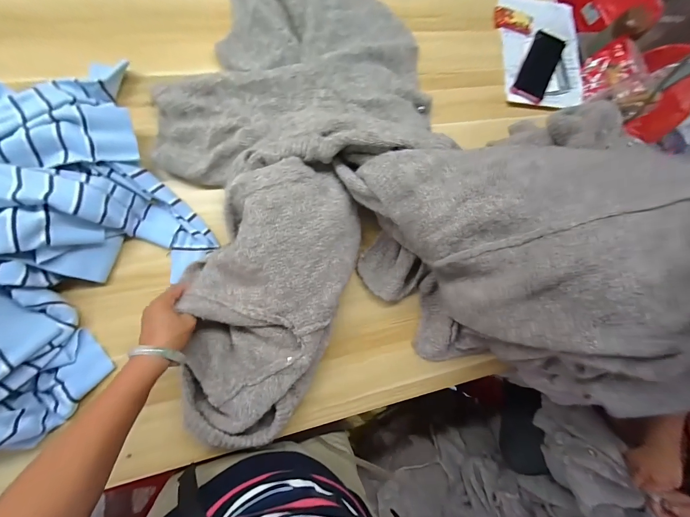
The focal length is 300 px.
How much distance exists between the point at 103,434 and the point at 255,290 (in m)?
0.237

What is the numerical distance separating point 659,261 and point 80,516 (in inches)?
27.35

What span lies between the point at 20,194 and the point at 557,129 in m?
0.894

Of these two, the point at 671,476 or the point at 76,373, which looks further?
the point at 671,476

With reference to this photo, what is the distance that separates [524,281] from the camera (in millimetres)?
428

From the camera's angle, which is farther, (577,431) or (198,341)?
(577,431)

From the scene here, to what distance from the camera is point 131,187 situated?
1.595 ft

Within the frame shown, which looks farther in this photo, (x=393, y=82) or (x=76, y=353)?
(x=393, y=82)

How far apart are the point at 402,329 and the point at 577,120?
0.502 meters

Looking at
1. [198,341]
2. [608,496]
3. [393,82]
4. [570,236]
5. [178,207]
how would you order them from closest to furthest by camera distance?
[570,236]
[198,341]
[178,207]
[393,82]
[608,496]

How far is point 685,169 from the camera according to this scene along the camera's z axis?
1.244 ft

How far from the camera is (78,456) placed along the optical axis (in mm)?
295

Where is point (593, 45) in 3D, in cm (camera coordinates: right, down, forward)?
(83.7, -72.0, 99.8)

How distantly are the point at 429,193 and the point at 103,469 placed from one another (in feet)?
1.736

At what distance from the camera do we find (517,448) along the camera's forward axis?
0.892 meters

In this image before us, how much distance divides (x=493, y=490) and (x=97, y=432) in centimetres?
95.0

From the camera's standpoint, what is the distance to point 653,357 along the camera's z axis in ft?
1.266

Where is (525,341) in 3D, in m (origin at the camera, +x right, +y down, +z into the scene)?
(0.280, 0.128, 0.458)

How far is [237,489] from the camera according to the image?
0.337m

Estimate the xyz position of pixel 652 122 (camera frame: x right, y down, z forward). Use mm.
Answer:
(784, -348, 756)

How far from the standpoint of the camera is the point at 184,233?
52.3 centimetres

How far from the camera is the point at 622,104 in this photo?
581 mm

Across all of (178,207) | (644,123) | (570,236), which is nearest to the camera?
(570,236)
